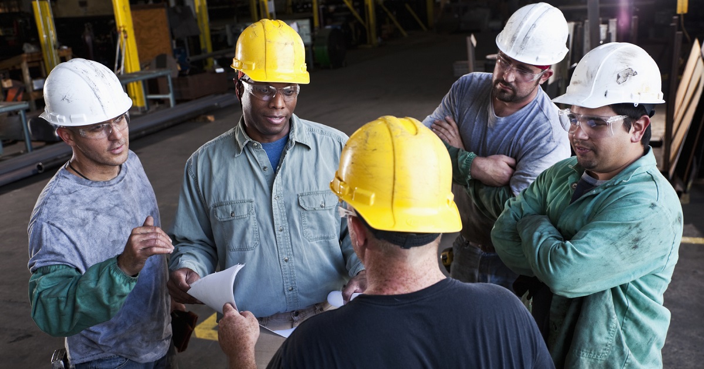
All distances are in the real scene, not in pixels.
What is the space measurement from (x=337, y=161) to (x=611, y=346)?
125 cm

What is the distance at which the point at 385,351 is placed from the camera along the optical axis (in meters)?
1.32

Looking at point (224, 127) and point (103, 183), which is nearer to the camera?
point (103, 183)

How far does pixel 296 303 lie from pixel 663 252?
4.47 feet

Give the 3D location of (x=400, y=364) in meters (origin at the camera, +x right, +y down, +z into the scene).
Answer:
(0.11, 0.42, 1.33)

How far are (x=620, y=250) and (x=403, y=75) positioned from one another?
1248 cm

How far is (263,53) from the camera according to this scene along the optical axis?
2318mm

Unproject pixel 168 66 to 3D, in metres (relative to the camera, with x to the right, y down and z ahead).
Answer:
(-3.55, -2.29, 11.12)

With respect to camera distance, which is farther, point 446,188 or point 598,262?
point 598,262

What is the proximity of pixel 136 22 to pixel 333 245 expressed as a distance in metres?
11.2

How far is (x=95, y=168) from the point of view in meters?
2.23

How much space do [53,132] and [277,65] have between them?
312 inches

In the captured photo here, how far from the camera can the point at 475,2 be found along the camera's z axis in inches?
837

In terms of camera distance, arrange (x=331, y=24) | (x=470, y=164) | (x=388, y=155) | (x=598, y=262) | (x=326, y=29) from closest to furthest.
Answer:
(x=388, y=155) → (x=598, y=262) → (x=470, y=164) → (x=326, y=29) → (x=331, y=24)

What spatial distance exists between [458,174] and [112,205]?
1.55 m

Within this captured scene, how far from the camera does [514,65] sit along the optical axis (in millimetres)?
2680

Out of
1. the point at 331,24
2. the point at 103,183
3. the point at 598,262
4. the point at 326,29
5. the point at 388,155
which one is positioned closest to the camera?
the point at 388,155

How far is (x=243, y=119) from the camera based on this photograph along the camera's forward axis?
7.95 ft

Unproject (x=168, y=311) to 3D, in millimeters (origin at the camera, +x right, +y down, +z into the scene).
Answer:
(-813, 563, 2547)

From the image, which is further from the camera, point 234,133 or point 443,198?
point 234,133

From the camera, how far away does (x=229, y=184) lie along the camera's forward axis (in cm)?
234

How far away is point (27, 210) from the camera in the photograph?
6.94 meters

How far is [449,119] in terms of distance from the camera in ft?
9.68
